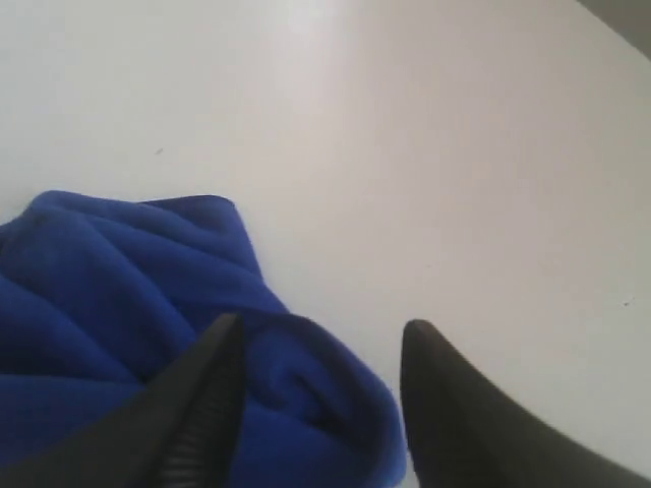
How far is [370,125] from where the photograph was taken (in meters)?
0.33

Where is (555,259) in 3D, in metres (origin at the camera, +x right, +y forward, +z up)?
(0.135, 0.294, -0.023)

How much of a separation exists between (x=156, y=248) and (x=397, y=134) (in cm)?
16.6

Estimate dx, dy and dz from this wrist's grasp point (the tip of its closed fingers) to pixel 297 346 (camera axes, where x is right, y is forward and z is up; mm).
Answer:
(-12, 115, -27)

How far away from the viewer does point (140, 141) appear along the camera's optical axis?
31.4 cm

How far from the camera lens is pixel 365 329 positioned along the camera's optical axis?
0.887 ft

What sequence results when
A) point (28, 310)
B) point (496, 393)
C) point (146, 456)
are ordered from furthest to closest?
point (28, 310) → point (496, 393) → point (146, 456)

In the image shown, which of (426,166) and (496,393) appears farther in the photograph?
(426,166)

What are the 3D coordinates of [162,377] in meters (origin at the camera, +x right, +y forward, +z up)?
(-0.028, 0.086, -0.027)

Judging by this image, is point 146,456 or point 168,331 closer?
point 146,456

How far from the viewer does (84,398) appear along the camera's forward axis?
0.21 metres

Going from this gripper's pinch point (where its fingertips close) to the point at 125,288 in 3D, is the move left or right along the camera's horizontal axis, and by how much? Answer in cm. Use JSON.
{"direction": "left", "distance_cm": 9.0}

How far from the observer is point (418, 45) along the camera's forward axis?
1.185 ft

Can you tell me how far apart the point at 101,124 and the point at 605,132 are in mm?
327

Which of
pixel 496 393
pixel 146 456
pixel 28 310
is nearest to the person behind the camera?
pixel 146 456

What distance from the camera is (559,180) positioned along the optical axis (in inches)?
12.52

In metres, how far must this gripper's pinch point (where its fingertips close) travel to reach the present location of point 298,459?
0.12

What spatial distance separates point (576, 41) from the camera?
0.37m

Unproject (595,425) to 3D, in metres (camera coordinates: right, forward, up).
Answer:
(0.138, 0.257, -0.104)

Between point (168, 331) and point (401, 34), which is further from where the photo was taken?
point (401, 34)

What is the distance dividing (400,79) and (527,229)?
0.432 feet

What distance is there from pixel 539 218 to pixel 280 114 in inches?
6.88

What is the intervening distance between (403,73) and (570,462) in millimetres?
315

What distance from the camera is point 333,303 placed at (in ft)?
0.91

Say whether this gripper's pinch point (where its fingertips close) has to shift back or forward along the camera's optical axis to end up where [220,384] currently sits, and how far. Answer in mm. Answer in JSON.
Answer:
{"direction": "back", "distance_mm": 27}

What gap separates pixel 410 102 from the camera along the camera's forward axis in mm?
339

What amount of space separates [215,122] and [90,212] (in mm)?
96
